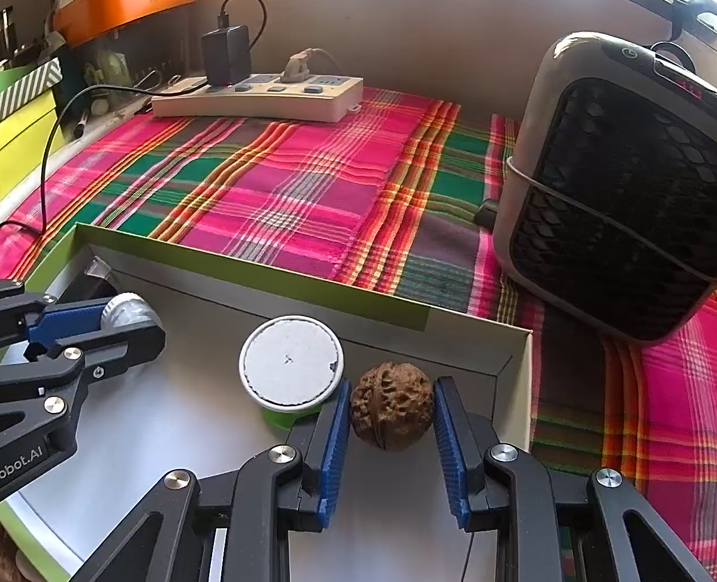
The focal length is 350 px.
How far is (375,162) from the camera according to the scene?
0.817 ft

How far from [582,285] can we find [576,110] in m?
0.078

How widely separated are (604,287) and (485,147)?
0.645 ft

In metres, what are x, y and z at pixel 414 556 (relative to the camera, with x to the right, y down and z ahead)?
(0.017, 0.091, 0.094)

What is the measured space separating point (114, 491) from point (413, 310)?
14.4 cm

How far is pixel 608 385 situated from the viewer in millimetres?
134

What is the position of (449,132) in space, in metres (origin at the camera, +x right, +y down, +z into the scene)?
(0.081, -0.147, 0.293)

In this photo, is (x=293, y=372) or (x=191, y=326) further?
(x=191, y=326)

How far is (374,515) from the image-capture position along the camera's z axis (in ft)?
0.342

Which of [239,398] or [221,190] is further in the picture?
[221,190]

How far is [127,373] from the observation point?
0.136 m

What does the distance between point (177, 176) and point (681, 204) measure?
1.025 feet

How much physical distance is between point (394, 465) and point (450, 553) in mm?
40

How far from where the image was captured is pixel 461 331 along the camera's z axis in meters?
0.121

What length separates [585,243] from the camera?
125mm

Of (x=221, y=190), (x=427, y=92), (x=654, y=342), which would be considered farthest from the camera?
(x=427, y=92)

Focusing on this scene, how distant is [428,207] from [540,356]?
11.5 centimetres

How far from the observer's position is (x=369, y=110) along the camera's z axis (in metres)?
0.319

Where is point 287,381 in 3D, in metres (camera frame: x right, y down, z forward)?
(-0.022, 0.027, 0.104)

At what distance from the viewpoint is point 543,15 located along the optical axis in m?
0.262

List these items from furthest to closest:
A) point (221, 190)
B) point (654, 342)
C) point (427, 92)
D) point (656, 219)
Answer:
point (427, 92) → point (221, 190) → point (654, 342) → point (656, 219)

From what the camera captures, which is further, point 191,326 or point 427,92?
point 427,92

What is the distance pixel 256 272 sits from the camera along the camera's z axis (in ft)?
0.436
